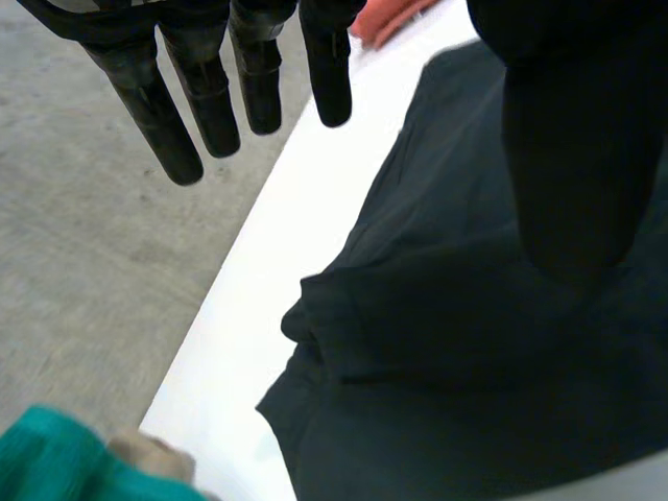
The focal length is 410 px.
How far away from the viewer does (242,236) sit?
66.1 centimetres

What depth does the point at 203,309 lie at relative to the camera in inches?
24.30

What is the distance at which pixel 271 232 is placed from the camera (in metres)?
0.562

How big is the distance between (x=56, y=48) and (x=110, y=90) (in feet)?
0.256

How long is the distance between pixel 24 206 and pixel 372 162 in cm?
44.5

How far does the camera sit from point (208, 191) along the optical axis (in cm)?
66.9

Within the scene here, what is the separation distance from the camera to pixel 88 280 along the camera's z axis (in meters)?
0.550

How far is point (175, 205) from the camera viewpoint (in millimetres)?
634

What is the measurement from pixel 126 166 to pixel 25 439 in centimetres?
42.6

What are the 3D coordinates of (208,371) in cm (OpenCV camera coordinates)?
(-14.7, 13.6, 47.4)

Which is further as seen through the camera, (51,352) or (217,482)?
(51,352)

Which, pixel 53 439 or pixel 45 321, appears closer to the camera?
pixel 53 439

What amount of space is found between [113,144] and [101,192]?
74mm

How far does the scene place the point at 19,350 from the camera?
0.496 m

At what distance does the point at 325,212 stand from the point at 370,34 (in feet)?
1.071

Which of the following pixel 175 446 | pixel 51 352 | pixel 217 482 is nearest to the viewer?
pixel 217 482

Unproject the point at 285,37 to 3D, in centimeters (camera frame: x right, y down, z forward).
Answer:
(-9.8, -42.9, 80.5)

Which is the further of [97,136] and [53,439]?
[97,136]

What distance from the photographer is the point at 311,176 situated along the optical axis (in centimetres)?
55.4

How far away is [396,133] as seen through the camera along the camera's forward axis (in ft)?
1.401

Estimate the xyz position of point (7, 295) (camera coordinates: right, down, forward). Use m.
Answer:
(-0.400, 0.051, 0.497)

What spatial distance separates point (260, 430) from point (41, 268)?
0.389m

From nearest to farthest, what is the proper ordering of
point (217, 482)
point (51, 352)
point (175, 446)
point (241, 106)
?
point (217, 482) → point (175, 446) → point (51, 352) → point (241, 106)
